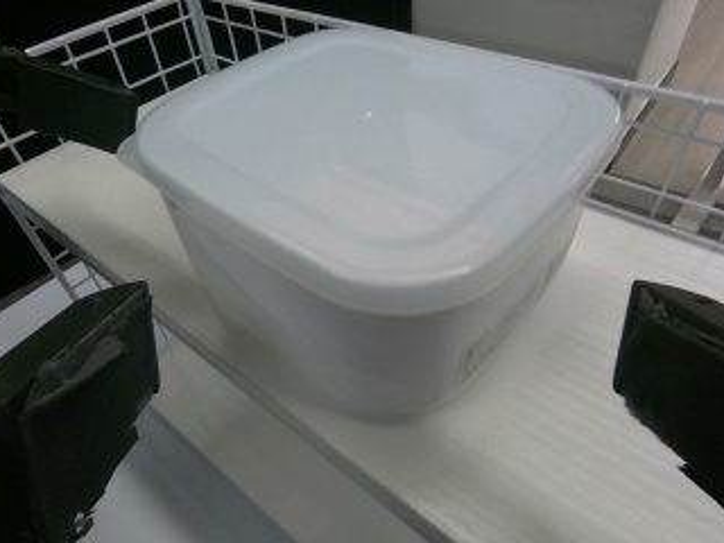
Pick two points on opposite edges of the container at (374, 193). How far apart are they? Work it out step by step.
True size ≈ 13.2 cm
Opposite edges: (246, 331), (463, 47)
Size in pixels = √((463 - 246)² + (331 - 47)²) = 357 px
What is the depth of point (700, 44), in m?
2.10
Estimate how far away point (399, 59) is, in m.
0.18
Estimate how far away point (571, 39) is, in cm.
139.5
